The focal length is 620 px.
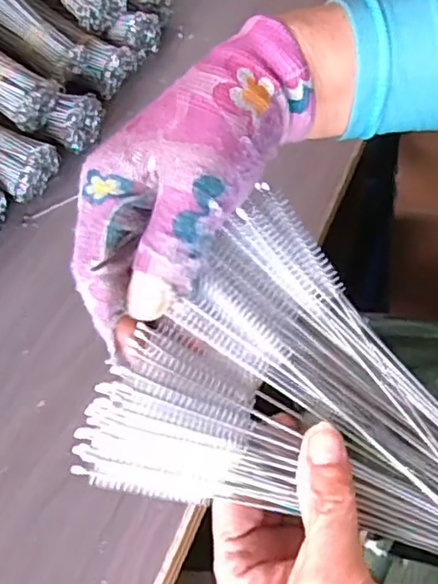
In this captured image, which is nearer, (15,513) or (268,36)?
(268,36)

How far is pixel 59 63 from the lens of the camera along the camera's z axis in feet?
1.71

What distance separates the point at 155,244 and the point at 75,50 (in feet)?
1.21

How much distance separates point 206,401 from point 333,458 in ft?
0.18

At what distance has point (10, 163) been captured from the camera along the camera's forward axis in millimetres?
472

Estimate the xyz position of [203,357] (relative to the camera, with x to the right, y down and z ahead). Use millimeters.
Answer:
(-7, 27, 262)

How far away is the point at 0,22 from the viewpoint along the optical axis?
0.52m

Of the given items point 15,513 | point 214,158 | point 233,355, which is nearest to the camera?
point 214,158

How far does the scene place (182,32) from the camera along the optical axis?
24.45 inches

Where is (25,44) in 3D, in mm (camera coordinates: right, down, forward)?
(-169, -216, 520)

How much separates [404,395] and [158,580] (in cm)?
15.4

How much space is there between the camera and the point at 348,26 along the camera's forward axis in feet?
0.83

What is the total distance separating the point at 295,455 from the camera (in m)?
0.26

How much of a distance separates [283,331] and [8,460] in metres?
0.19

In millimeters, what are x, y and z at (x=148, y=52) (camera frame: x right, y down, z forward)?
(-71, -240, 601)

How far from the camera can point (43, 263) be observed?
1.504 feet

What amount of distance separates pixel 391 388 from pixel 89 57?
40.2 cm

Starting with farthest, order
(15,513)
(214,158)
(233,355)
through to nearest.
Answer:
(15,513) > (233,355) > (214,158)

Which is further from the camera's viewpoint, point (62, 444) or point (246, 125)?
point (62, 444)

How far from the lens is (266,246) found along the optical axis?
0.903ft

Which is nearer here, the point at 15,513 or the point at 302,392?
the point at 302,392

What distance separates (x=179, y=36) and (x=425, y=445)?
48.9 cm

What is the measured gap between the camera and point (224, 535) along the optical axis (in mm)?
274
